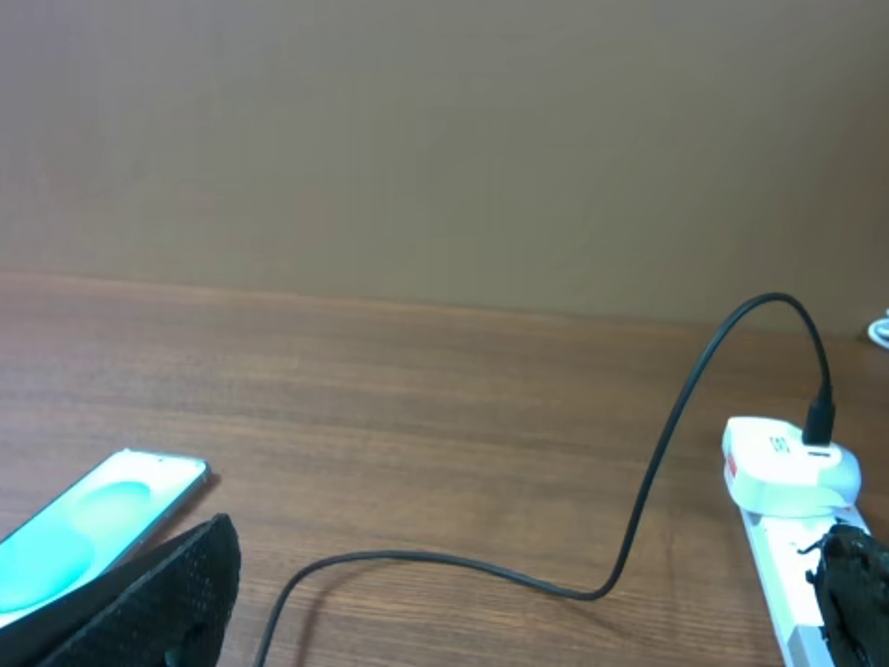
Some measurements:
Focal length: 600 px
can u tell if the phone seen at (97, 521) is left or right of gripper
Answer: Left.
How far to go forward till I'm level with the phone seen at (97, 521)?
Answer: 18.4 centimeters from the fingertips.
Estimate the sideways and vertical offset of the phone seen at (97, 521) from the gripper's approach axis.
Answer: It's 24.2 centimeters left and 16.3 centimeters down.
